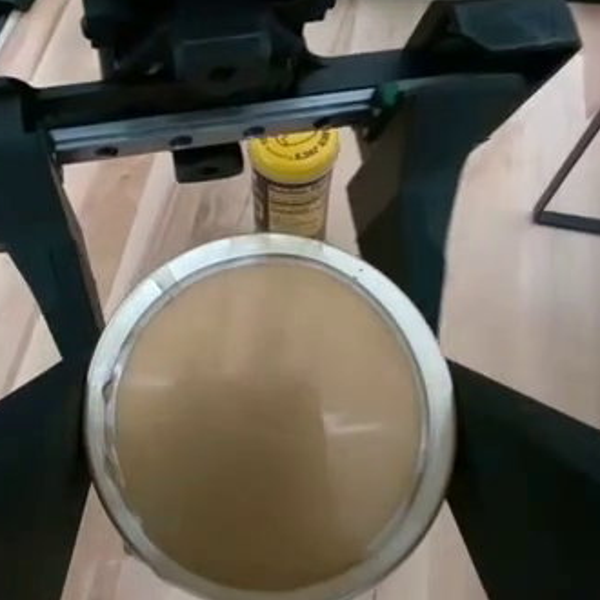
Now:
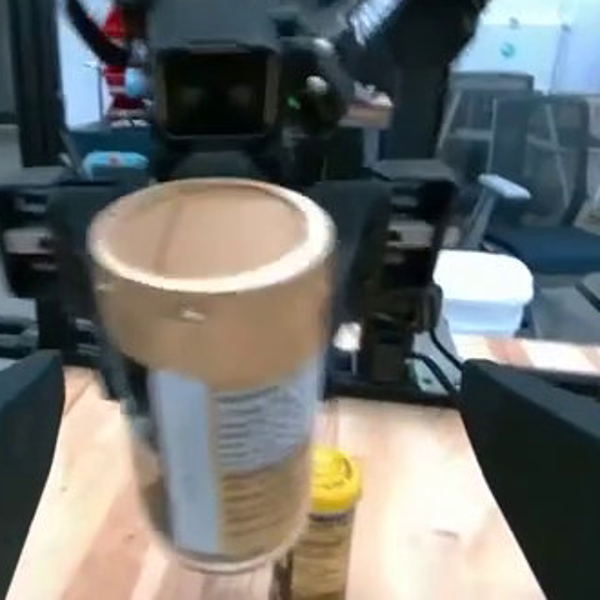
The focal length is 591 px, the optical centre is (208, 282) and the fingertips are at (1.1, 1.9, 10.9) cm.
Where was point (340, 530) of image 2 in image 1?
[313, 192]
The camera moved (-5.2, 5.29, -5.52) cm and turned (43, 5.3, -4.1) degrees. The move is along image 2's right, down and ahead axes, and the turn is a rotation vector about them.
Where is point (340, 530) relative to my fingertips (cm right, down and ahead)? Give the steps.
In image 1: (313, 192)
Lens distortion: small
With the camera's turn undone = (313, 192) rotated by (-43, -5.3, 4.1) degrees = (258, 692)
Disparity in y = 692 - 530 = 162 px
Pixels from centre = 692 - 282 = 410 px
Depth = (focal length * move down - pixels from centre * move ahead) / disparity = (591 * 5.29 - 410 * (-5.52)) / 162 = (3126.39 - (-2263.2)) / 162 = 5389.59 / 162 = 33.3 cm
Right of the camera = (x - centre x) * depth / focal length = (340 - 208) * 33.3 / 591 = 7.4 cm
Down from the camera = (y - centre y) * depth / focal length = (530 - 282) * 33.3 / 591 = 14.0 cm
Offset = (right, down, depth) - fingertips = (7.4, 14.0, 33.3) - (1.1, 1.9, 10.9) = (6.3, 12.1, 22.4) cm
Would the fingertips close on that exact spot? no
